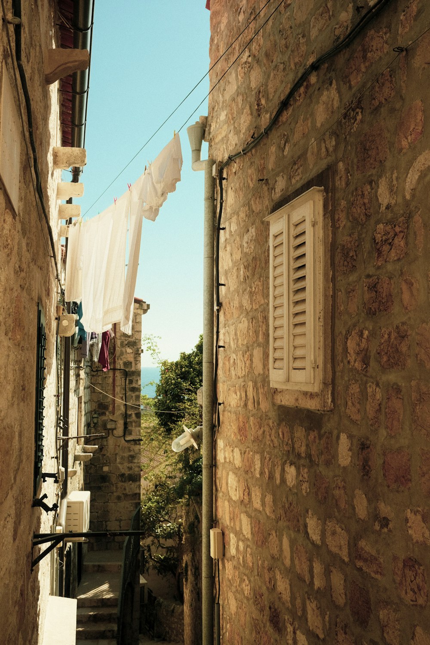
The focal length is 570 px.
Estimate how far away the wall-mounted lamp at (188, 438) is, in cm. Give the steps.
Endpoints: (174, 439), (201, 439)
Actual size: about 27.4 cm
Apparent size = 201 - 174 = 27 px
Depth = focal length * actual size / apparent size = 570 * 27.4 / 27 = 578.4 cm
